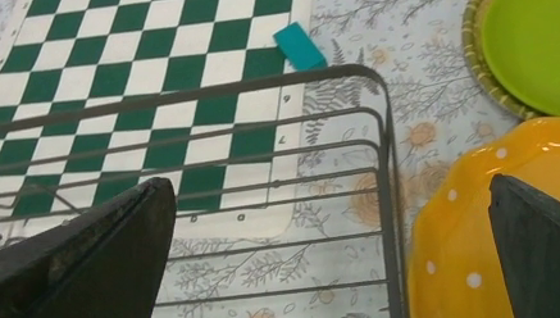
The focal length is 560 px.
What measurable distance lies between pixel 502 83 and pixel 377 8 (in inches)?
5.71

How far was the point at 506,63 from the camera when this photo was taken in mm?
376

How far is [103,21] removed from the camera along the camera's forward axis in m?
0.559

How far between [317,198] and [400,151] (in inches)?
2.71

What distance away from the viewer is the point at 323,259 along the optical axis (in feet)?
1.244

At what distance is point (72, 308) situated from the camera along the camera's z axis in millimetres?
99

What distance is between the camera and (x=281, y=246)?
39.2 cm

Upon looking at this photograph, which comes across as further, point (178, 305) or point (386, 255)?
point (178, 305)

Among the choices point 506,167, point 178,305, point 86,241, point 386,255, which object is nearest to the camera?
point 86,241

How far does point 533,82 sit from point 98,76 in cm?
37.8

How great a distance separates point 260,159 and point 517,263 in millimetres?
313

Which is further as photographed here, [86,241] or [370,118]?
[370,118]

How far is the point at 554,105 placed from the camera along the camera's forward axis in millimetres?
352

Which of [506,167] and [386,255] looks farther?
[386,255]

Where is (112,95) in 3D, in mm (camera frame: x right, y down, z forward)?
(-148, -57, 508)

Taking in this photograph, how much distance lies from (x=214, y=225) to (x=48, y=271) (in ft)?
1.072

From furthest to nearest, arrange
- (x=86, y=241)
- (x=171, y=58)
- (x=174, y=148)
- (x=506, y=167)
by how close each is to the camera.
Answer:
(x=171, y=58), (x=174, y=148), (x=506, y=167), (x=86, y=241)

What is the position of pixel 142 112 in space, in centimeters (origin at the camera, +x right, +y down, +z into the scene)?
(-11.6, -4.1, 48.7)

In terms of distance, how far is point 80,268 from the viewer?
3.98 inches

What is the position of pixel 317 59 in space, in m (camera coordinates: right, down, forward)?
(0.031, -0.080, 0.442)

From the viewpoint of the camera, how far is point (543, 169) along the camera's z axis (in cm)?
32.2

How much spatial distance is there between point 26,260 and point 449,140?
0.338 m

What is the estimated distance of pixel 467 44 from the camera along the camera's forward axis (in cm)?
39.4
